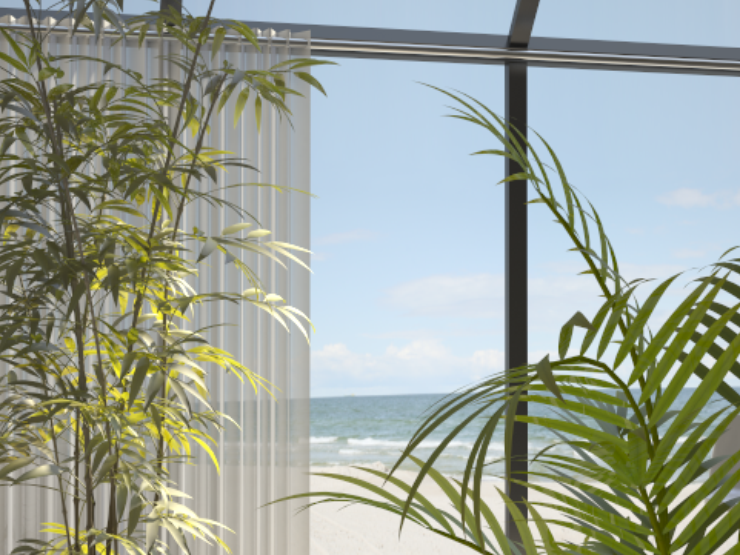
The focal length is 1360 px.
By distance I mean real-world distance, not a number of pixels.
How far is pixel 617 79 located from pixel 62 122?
1406cm

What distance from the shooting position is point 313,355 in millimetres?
15523

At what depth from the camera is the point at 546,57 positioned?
17.1 ft

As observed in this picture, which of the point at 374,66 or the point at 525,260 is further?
the point at 374,66

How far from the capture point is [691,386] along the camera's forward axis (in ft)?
51.3

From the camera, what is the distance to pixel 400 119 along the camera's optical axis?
15726 millimetres

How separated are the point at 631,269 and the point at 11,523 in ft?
38.6

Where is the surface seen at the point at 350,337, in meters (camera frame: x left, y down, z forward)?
(0.22, 0.69, 15.59)

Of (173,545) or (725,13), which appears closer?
(173,545)

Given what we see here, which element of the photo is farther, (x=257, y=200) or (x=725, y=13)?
(x=725, y=13)

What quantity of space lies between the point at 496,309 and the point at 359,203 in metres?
2.00

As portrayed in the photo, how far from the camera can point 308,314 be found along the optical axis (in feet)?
16.4

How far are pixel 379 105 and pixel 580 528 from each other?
47.6 ft

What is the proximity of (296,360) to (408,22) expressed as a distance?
11.2 metres

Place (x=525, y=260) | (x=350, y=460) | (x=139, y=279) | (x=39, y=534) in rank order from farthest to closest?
(x=350, y=460) → (x=525, y=260) → (x=39, y=534) → (x=139, y=279)

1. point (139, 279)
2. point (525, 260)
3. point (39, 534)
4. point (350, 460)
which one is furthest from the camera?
point (350, 460)

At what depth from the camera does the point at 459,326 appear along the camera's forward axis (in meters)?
15.7

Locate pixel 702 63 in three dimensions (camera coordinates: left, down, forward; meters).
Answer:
(-1.32, -0.85, 5.34)

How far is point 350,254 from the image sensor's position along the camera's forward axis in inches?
614

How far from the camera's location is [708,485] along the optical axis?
4.23ft

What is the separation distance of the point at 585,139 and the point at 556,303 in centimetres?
195

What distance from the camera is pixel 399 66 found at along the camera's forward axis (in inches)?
620

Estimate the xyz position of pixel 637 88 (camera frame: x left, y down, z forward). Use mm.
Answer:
(-3127, -2209, 15761)
